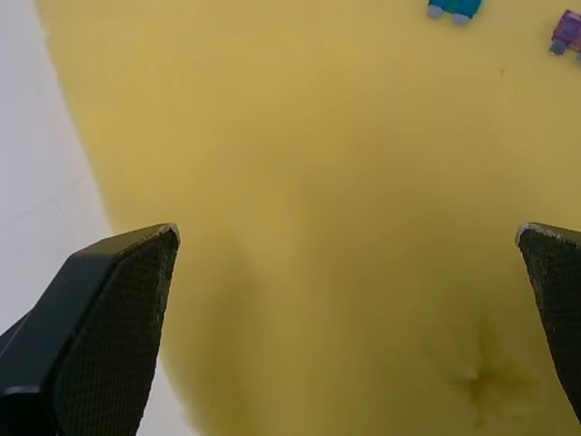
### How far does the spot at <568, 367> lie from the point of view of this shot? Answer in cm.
Around 8.4 cm.

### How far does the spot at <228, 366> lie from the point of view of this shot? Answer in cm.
Around 11.4 cm.

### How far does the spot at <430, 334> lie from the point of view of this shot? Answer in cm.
Around 11.5 cm.

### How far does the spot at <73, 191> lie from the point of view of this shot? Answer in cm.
Around 15.8 cm.

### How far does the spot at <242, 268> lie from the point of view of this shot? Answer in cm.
Around 12.2 cm.

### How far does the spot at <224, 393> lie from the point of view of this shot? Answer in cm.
Around 11.2 cm.

